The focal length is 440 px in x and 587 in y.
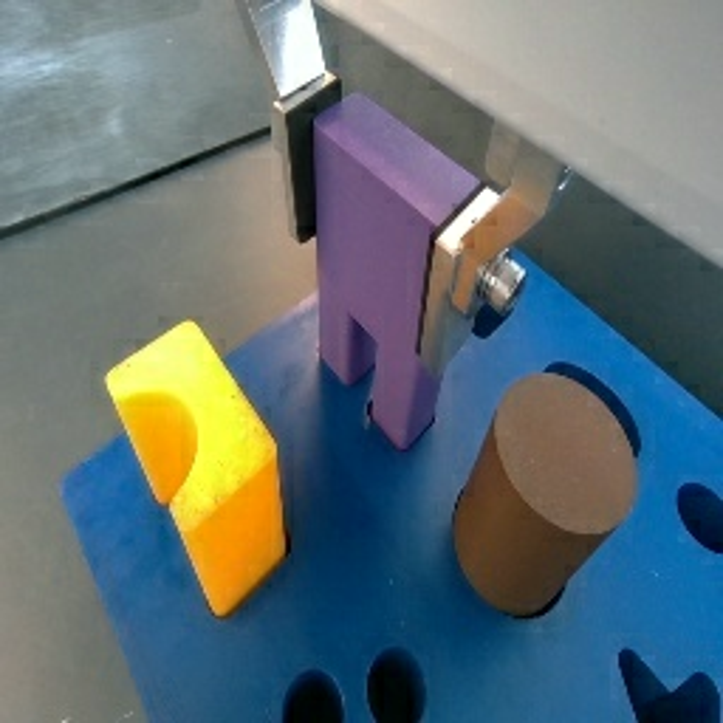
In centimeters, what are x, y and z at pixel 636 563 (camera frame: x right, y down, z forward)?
(10.0, 5.3, 15.3)

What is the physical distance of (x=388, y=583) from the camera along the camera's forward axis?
14.8 cm

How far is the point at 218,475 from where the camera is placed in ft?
0.390

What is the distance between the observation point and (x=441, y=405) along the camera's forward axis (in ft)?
0.608

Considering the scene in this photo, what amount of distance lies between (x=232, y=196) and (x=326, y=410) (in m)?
0.206

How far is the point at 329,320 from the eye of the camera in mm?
174

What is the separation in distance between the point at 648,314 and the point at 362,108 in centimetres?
20.7

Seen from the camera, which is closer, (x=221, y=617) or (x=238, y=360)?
(x=221, y=617)

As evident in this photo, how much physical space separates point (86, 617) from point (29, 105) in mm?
266

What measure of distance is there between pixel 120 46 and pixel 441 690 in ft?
1.235

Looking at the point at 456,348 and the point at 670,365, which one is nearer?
the point at 456,348

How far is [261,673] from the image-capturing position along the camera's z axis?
0.133 meters

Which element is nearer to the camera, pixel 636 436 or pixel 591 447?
pixel 591 447

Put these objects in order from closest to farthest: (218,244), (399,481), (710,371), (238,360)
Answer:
(399,481), (238,360), (710,371), (218,244)

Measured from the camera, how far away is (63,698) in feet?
0.568

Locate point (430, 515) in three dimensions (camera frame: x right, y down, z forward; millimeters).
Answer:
(28, 42, 161)

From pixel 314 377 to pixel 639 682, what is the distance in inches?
5.48

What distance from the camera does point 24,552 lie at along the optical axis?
0.653 feet

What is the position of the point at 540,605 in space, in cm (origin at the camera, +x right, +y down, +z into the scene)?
(6.0, 5.9, 14.1)

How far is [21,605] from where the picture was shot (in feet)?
0.618

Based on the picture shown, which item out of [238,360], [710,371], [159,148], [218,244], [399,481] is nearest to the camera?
[399,481]

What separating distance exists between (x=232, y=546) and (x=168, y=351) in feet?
0.171

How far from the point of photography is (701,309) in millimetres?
232
